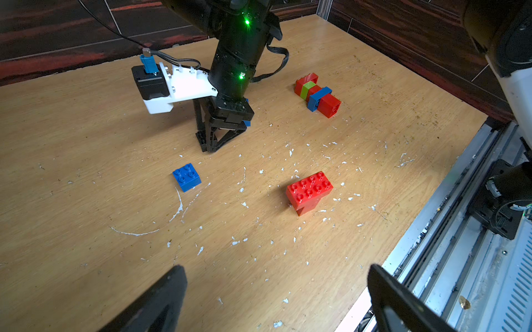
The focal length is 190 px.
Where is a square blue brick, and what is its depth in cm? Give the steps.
Location: (185, 174)
Edge pixels: (181, 167), (192, 187)
Span in the image = √((192 - 181)² + (187 - 167)²) = 23 px
Actual span ≈ 3.6 cm
Distance from the camera = focal length · actual span / span in the image = 190 · 3.6 / 23 = 29.7 cm
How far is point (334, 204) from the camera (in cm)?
32.7
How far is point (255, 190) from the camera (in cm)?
32.3
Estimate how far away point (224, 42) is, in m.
0.234
